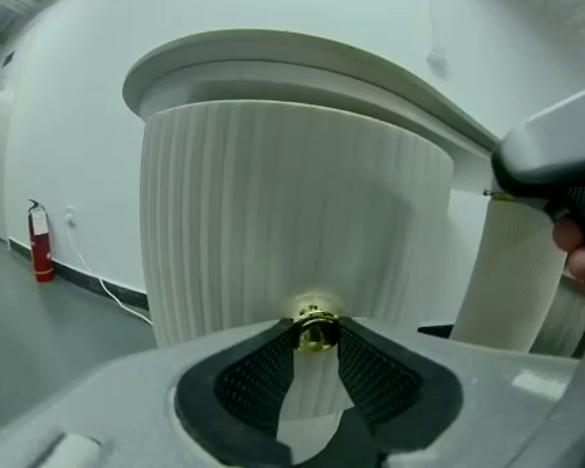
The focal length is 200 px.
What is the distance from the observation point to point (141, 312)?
87.7 cm

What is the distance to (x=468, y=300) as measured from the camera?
21.14 inches

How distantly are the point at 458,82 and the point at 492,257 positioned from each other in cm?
77.1

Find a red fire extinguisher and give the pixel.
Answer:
(44, 244)

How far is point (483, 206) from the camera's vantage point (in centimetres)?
69.5

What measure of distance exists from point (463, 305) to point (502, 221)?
0.334 meters

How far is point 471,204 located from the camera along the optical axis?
702 millimetres

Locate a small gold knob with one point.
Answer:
[318,331]

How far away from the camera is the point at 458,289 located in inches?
31.20

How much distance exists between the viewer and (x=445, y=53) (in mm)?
549

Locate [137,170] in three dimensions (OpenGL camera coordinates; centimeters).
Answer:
(-67.8, 26.3, -77.5)

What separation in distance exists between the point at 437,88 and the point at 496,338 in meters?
0.976

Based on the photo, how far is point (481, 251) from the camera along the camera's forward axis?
496mm

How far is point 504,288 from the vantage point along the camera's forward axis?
40.6 cm

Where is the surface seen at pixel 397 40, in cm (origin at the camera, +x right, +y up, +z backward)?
(41.0, 81.6, -57.3)
